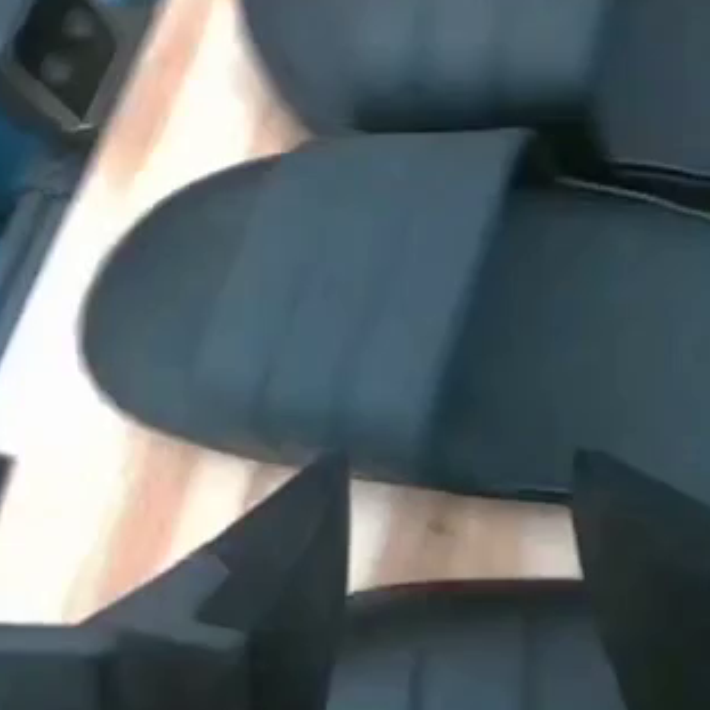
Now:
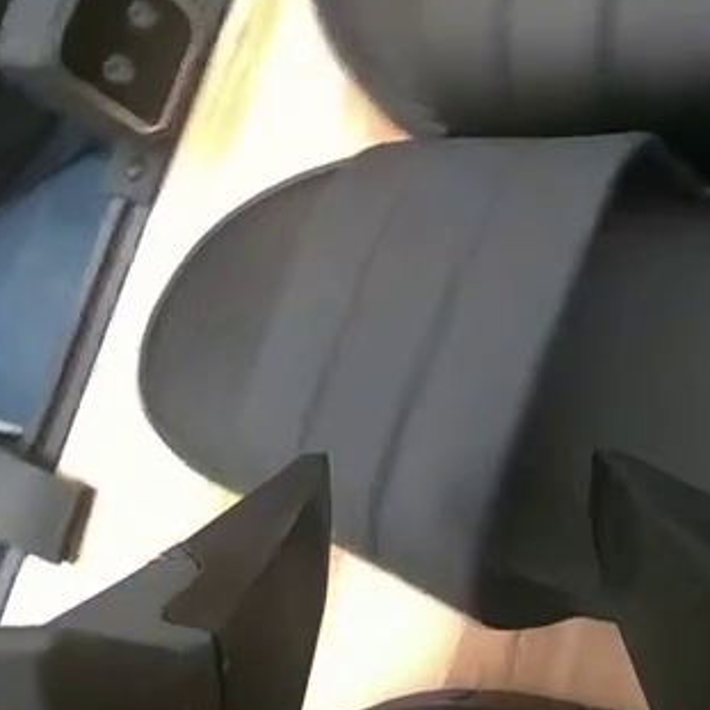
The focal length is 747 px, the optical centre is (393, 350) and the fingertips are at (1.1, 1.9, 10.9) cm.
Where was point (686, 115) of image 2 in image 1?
[553, 118]
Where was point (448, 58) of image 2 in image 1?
[367, 65]
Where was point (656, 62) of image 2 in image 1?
[532, 76]
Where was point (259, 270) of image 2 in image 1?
[194, 249]
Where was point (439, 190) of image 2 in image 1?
[365, 176]
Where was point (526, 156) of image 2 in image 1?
[438, 147]
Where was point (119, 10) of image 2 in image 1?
[60, 18]
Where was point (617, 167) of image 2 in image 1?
[513, 156]
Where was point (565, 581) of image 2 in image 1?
[473, 467]
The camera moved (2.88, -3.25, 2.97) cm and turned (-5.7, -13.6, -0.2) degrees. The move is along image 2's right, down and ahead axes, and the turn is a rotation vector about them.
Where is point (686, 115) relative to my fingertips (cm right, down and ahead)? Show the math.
In image 1: (553, 118)
Lens distortion: small
With the camera's turn undone = (553, 118) rotated by (5.7, 13.6, 0.2) degrees = (764, 10)
Disparity in y = 10 - 115 = -105 px
Pixels from centre = 10 - 350 = -340 px
Depth = (focal length * move down - pixels from centre * move ahead) / disparity = (747 * (-3.25) - (-340) * 2.97) / (-105) = (-2427.75 - (-1009.8)) / (-105) = -1417.95 / (-105) = 13.5 cm
Right of the camera = (x - centre x) * depth / focal length = (686 - 393) * 13.5 / 747 = 5.3 cm
Down from the camera = (y - centre y) * depth / focal length = (115 - 350) * 13.5 / 747 = -4.2 cm
From the fingertips = (right, down, depth) - fingertips = (5.3, -4.2, 13.5) - (1.1, 1.9, 10.9) = (4.2, -6.1, 2.6) cm
If I closed now, would that point be between the fingertips? no
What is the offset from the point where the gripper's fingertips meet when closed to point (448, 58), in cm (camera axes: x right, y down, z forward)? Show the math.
In image 1: (367, 65)
Lens distortion: small
With the camera's turn undone = (367, 65) rotated by (5.7, 13.6, 0.2) degrees = (551, -31)
Disparity in x = 551 - 448 = 103 px
Pixels from centre = 551 - 393 = 158 px
Depth = (focal length * move right - pixels from centre * move ahead) / disparity = (747 * 2.88 - 158 * 2.97) / 103 = (2151.36 - 469.26) / 103 = 1682.1 / 103 = 16.3 cm
Right of the camera = (x - centre x) * depth / focal length = (448 - 393) * 16.3 / 747 = 1.2 cm
Down from the camera = (y - centre y) * depth / focal length = (58 - 350) * 16.3 / 747 = -6.4 cm
From the fingertips = (right, down, depth) - fingertips = (1.2, -6.4, 16.3) - (1.1, 1.9, 10.9) = (0.1, -8.3, 5.4) cm
If I closed now, would that point be between the fingertips? no
